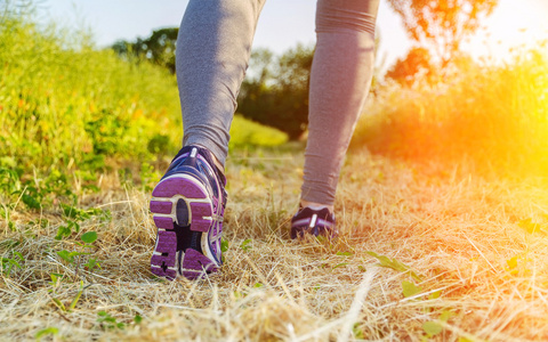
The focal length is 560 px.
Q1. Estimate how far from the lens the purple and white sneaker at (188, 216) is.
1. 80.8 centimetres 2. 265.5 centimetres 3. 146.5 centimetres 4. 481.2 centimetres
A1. 1

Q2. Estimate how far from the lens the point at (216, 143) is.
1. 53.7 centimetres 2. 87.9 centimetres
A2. 2

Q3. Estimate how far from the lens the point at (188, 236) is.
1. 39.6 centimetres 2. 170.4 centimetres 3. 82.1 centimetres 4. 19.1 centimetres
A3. 3

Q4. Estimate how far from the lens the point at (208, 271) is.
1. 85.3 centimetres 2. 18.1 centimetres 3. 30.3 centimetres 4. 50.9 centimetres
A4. 1

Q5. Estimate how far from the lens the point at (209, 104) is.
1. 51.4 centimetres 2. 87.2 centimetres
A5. 2

